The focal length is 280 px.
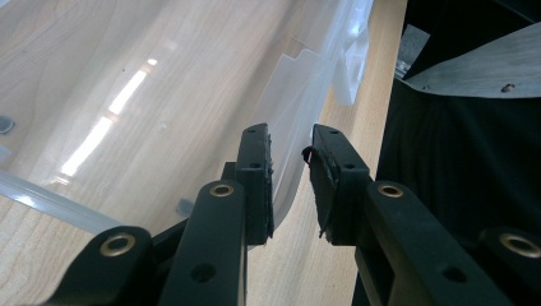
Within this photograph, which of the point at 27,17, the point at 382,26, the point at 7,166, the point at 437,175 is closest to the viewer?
the point at 7,166

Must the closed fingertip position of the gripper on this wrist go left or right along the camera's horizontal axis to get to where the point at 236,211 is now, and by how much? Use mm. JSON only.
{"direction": "left", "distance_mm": 18}

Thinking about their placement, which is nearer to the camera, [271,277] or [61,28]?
[271,277]

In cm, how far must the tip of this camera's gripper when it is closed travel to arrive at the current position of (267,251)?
9.4

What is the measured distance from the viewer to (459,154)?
28.6 cm

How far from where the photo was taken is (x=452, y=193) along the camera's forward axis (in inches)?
10.52

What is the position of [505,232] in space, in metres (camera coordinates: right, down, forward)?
(0.053, 0.018, 0.062)

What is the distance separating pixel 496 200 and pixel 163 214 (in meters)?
0.292

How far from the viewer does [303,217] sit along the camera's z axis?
203mm

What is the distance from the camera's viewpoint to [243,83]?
230mm

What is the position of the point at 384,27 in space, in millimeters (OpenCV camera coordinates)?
(133, -147, 321)

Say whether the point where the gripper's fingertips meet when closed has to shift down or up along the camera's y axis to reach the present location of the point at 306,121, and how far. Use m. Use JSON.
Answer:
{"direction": "up", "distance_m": 0.021}

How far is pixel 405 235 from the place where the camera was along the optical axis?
0.193ft

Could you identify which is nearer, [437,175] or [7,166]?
[7,166]

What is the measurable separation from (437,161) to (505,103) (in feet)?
0.329

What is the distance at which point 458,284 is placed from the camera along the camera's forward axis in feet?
0.155

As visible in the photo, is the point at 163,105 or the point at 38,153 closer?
the point at 38,153

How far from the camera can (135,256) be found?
5.5 centimetres

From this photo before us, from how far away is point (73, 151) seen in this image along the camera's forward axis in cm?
17.3

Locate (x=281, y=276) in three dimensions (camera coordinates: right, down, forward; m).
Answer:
(0.007, 0.081, 0.183)

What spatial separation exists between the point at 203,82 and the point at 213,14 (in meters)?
0.075

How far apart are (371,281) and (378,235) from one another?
13 millimetres

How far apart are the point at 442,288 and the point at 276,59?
0.764 ft

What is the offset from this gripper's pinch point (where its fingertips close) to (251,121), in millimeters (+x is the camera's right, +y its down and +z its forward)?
(-24, -32, 105)

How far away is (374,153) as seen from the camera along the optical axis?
245mm

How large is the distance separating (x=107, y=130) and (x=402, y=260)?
190 mm

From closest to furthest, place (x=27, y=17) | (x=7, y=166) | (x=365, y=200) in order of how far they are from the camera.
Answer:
(x=365, y=200) → (x=7, y=166) → (x=27, y=17)
